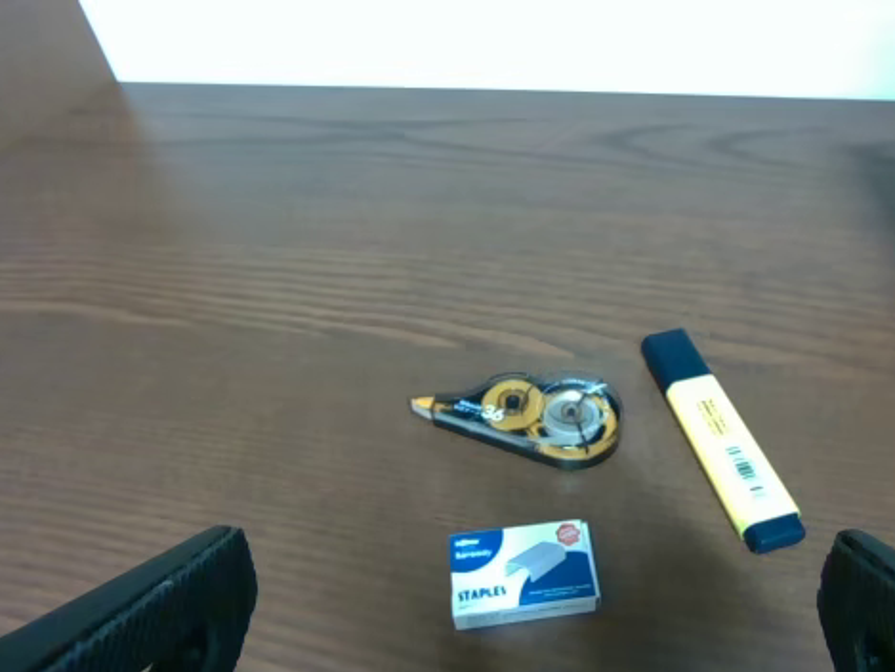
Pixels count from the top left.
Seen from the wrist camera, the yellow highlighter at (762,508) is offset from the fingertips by 9cm to the right.
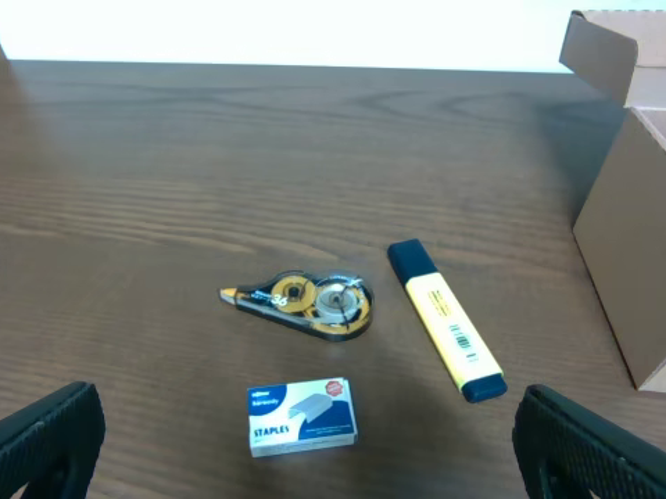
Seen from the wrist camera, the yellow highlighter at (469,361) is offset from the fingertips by 9cm to the right.
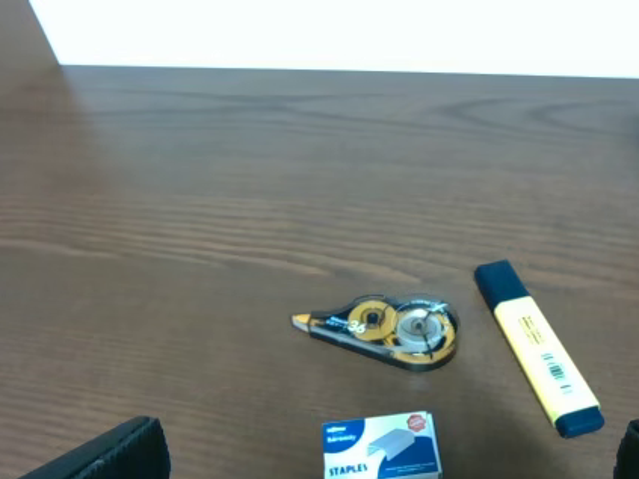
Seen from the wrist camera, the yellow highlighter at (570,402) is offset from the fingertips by 9cm to the right.
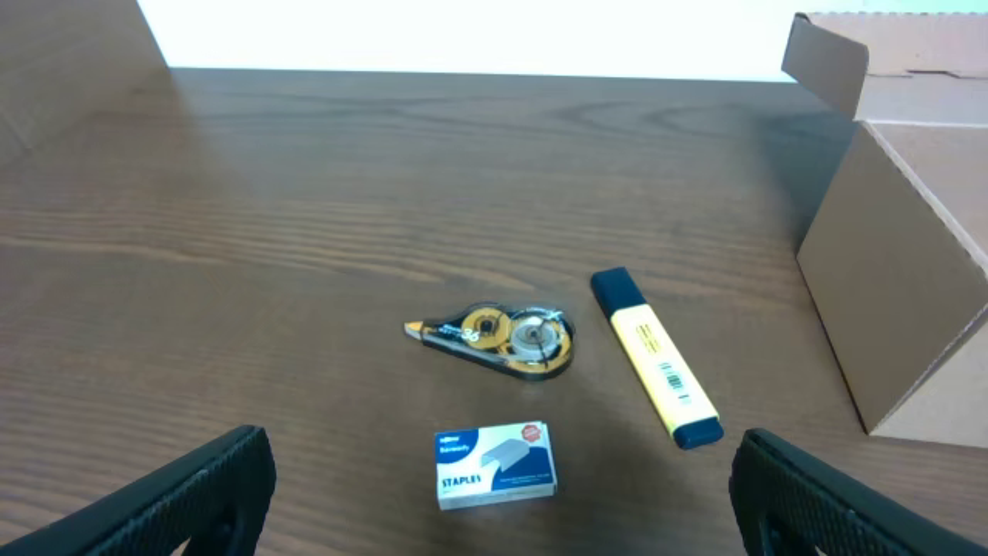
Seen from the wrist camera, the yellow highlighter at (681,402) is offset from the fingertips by 9cm to the right.
